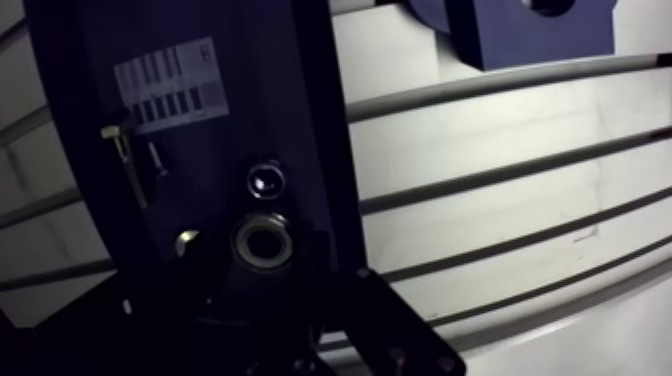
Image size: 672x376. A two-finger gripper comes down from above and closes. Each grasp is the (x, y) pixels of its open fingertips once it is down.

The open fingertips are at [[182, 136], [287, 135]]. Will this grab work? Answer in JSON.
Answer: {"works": false, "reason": "misses"}

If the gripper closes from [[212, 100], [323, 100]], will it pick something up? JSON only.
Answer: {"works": false, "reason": "misses"}

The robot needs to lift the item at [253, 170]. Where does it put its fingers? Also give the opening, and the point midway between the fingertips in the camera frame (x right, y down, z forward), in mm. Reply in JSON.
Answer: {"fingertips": [[227, 174], [309, 172]], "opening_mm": 38, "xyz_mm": [-29, -11, 174]}

